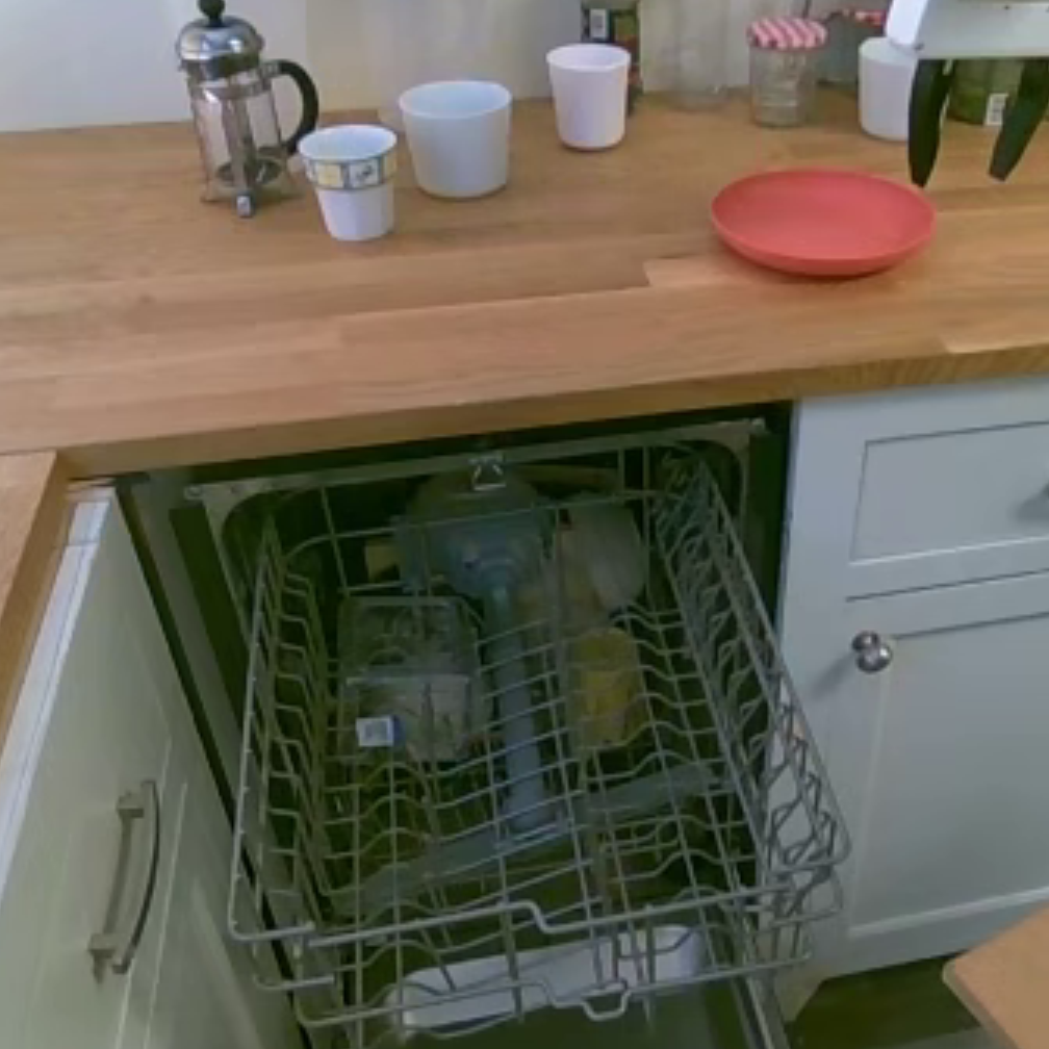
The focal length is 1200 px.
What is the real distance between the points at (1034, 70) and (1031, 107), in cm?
2.6
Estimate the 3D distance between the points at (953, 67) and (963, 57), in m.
0.009
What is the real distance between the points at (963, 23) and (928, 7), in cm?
3.5
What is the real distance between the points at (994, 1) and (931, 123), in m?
0.088
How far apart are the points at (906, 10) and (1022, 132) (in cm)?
16.7
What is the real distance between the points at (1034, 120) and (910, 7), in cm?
16.8
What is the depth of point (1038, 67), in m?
0.892
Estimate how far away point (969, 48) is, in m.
0.831
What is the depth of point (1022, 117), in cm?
91.6
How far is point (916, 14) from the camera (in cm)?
79.7
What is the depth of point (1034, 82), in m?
0.898
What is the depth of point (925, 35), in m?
0.806
